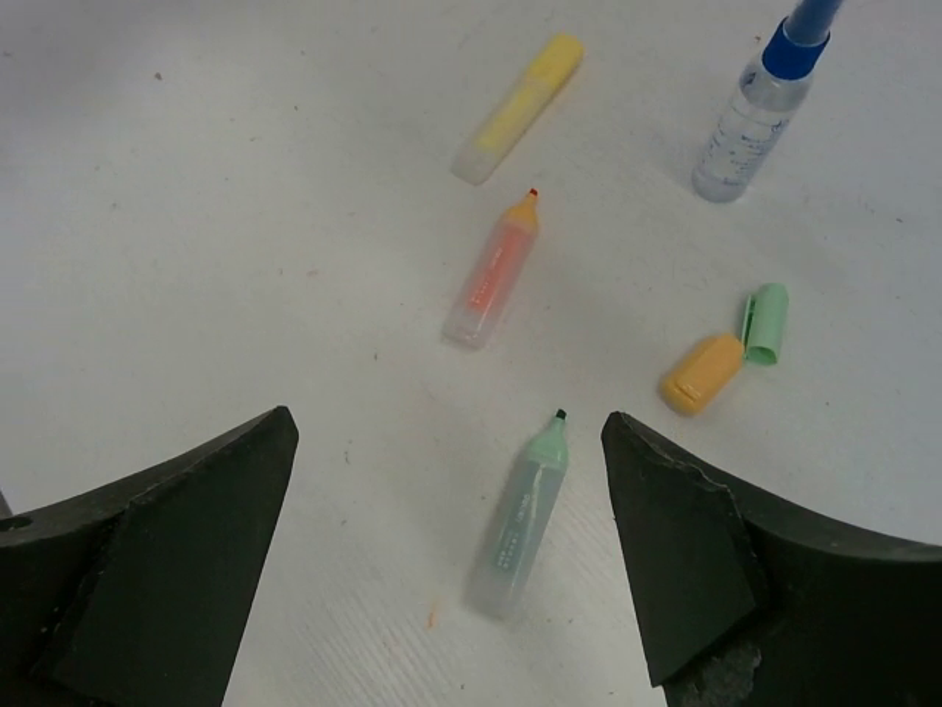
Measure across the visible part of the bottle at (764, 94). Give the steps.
Actual span ≈ 3.1 cm
Endpoints: (739, 78), (794, 113)
Apparent span = √((794 - 739)² + (113 - 78)²) = 65 px
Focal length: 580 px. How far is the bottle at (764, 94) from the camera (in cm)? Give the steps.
Distance = focal length · actual span / apparent span = 580 · 3.1 / 65 = 27.7 cm
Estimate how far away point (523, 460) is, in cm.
29.1
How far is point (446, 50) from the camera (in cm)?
39.0
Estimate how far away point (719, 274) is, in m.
0.326
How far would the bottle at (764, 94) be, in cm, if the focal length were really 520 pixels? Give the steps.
Distance = focal length · actual span / apparent span = 520 · 3.1 / 65 = 24.8 cm
